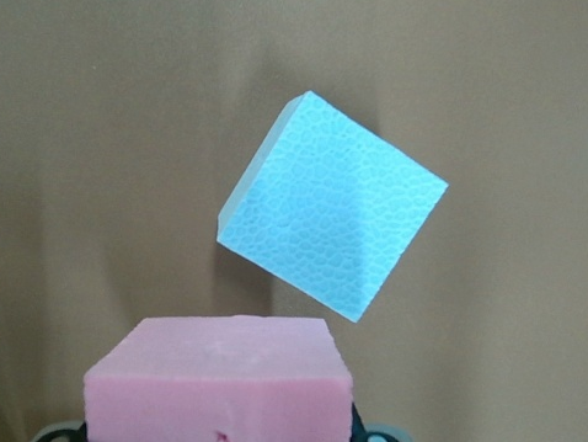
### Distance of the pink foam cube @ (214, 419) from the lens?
106 mm.

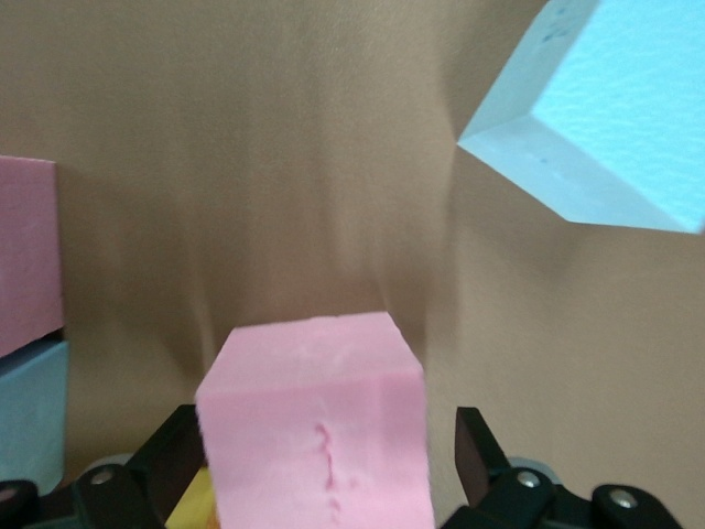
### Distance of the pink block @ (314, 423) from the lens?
117 mm.

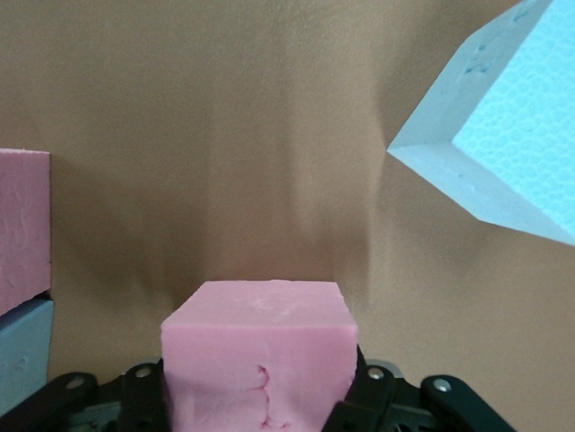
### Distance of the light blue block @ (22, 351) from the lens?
149 mm.

